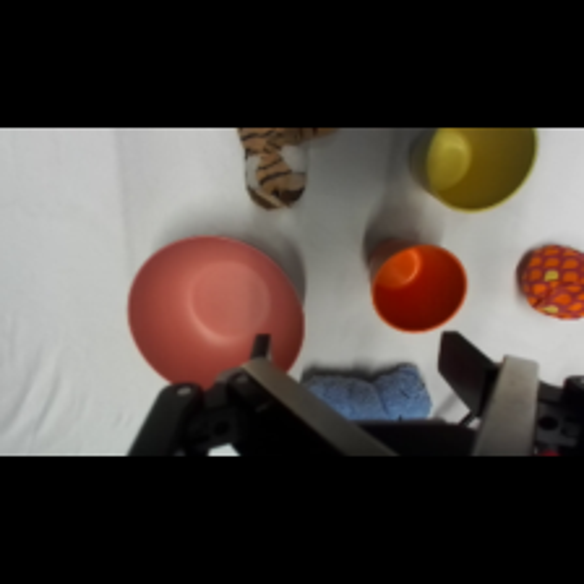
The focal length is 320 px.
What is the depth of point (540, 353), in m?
0.359
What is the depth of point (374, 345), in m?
0.367
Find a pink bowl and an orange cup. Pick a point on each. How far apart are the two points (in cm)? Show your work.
Pink bowl: pixel (199, 306), depth: about 35.6 cm
Orange cup: pixel (415, 288), depth: about 32.5 cm
Difference across the image: about 23.3 cm
Depth difference = 35.6 - 32.5 = 3.1 cm
Total distance = sqrt(difference across the image^2 + depth difference^2) = sqrt(23.3^2 + 3.1^2) = 23.5 cm
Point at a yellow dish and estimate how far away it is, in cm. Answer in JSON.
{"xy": [465, 168], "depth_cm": 29.5}
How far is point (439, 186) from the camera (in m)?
0.302
